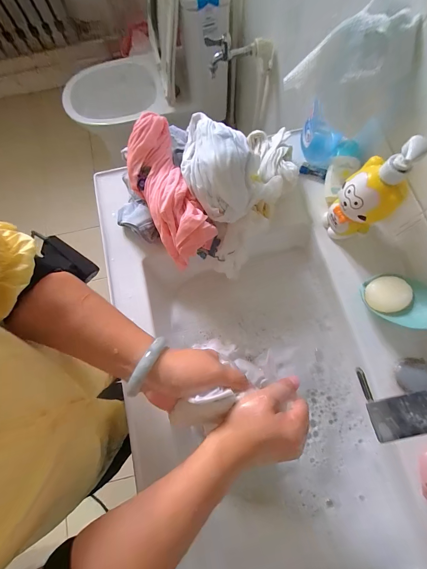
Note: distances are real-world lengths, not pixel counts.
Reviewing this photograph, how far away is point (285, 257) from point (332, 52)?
30.4 cm

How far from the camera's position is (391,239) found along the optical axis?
1.412 ft

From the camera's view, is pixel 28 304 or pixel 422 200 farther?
pixel 422 200

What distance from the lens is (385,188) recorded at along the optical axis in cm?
33.5

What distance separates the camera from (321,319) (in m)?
0.472

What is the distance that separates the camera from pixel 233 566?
392 mm

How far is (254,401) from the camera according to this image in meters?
0.269

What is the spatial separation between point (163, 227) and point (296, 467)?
0.458 metres

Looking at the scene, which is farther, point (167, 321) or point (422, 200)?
point (167, 321)

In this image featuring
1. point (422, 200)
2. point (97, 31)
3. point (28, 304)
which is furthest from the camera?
point (97, 31)

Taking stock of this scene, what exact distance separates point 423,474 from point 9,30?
183.4 cm

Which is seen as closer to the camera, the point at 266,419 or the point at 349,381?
the point at 266,419

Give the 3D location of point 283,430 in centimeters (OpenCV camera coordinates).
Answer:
(7.1, 14.8, 25.6)

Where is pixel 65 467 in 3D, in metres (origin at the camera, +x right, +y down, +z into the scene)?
(-0.145, 0.180, 0.248)

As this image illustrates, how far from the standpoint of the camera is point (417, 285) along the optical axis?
1.288 feet

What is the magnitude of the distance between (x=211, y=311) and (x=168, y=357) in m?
0.220

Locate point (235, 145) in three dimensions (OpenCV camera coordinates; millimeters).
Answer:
(32, -200, 362)

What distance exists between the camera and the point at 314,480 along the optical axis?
1.377ft

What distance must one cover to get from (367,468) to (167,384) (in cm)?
39.3

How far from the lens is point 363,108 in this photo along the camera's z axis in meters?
0.405

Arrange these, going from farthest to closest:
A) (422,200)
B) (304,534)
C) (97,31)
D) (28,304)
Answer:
(97,31) > (304,534) > (422,200) > (28,304)

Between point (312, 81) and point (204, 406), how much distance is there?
1.610 ft

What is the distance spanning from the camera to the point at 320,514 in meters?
0.408
